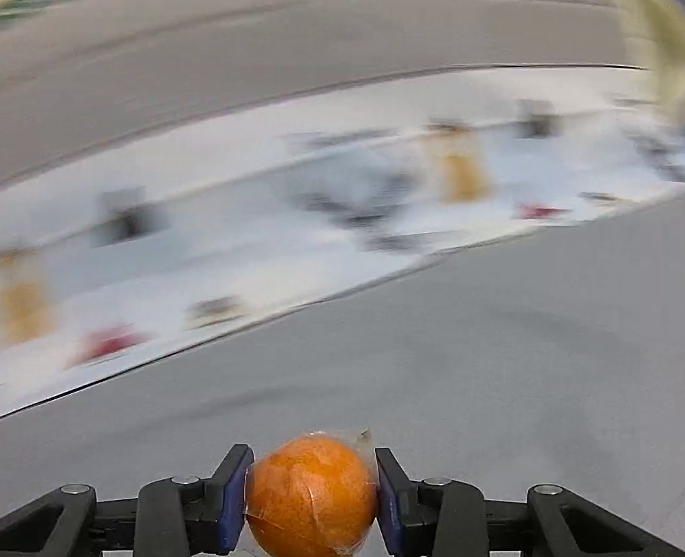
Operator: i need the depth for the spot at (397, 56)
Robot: Roughly 65.3 cm from the viewpoint.
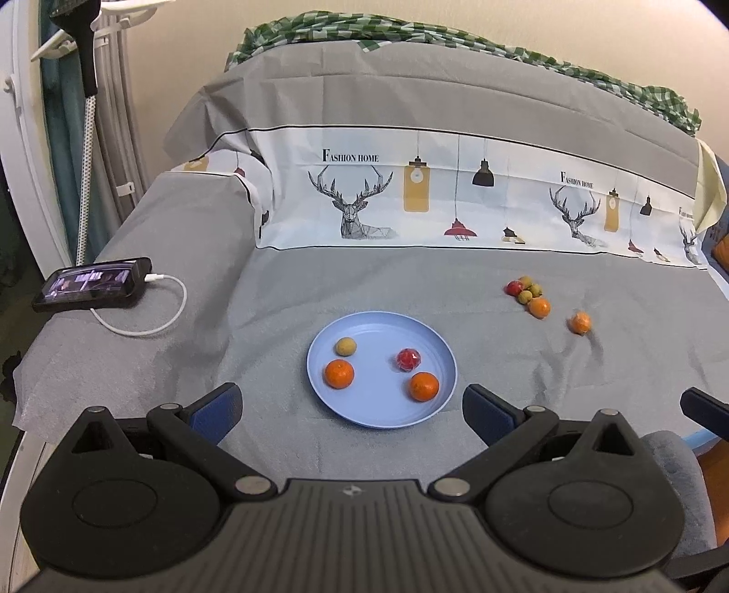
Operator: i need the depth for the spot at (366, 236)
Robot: Roughly 72.8 cm from the viewpoint.
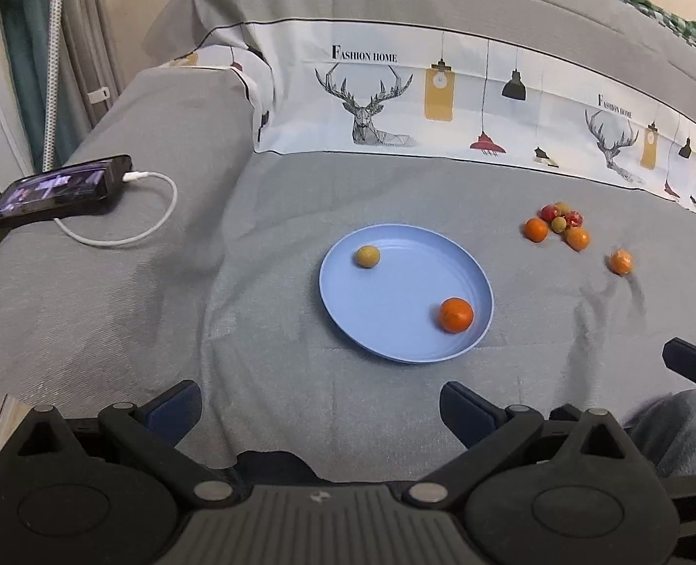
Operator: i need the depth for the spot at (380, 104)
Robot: Roughly 66.8 cm from the viewpoint.
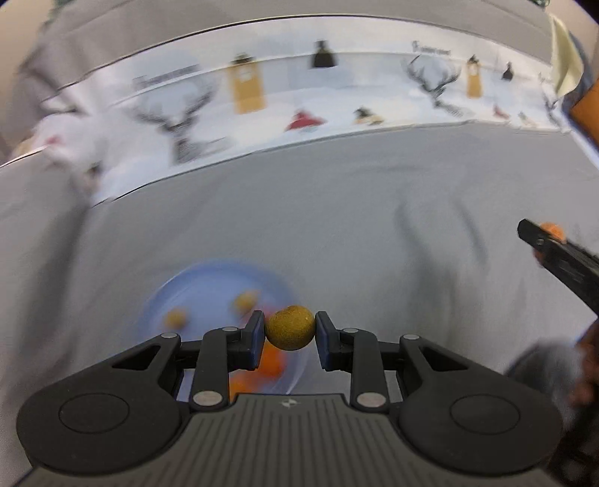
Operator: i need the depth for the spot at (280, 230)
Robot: Roughly 38.5 cm from the viewpoint.
